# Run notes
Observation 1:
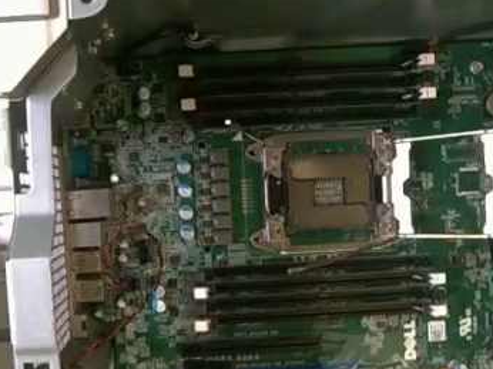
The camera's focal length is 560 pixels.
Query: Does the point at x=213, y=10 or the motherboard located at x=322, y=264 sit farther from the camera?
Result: motherboard located at x=322, y=264
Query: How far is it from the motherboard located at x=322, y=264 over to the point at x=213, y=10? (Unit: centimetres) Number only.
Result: 17.1
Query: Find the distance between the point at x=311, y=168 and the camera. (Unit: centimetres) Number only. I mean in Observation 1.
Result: 36.6
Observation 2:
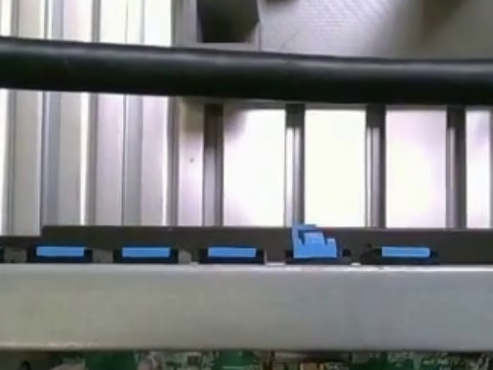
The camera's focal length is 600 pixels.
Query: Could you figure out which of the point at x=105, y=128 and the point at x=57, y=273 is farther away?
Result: point at x=105, y=128
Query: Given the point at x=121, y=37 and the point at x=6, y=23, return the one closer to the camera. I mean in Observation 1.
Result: point at x=6, y=23
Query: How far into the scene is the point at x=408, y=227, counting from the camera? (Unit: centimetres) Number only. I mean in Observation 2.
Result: 28.4
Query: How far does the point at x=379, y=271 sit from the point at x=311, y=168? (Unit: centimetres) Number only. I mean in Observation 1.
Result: 7.9
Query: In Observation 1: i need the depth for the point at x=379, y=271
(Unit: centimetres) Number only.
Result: 36.9
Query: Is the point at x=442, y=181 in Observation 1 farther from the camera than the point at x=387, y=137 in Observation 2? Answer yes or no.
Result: yes
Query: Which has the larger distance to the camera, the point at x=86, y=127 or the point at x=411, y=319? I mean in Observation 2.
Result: point at x=86, y=127
